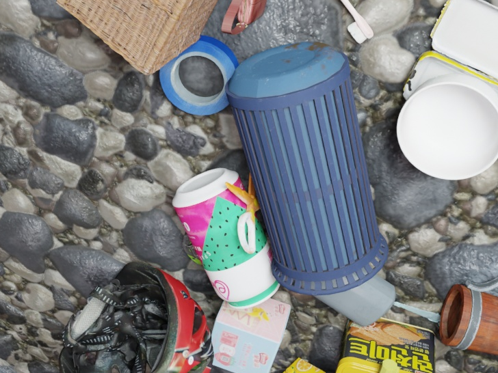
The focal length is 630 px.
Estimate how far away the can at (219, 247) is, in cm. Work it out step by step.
Edge pixels: (203, 172), (250, 307)
Actual size ≈ 18.0 cm
Size in the image = sqrt((250 - 203)^2 + (307 - 172)^2) = 143 px
Depth = focal length * actual size / size in the image = 630 * 18.0 / 143 = 79.3 cm
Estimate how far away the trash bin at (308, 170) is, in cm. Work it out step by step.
Edge pixels: (280, 46), (332, 294)
Actual size ≈ 27.8 cm
Size in the image = sqrt((332 - 280)^2 + (294 - 46)^2) = 253 px
Depth = focal length * actual size / size in the image = 630 * 27.8 / 253 = 69.2 cm
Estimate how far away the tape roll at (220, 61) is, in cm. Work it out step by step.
Edge pixels: (172, 104), (234, 54)
Actual size ≈ 9.1 cm
Size in the image = sqrt((234 - 172)^2 + (104 - 54)^2) = 80 px
Depth = focal length * actual size / size in the image = 630 * 9.1 / 80 = 71.7 cm
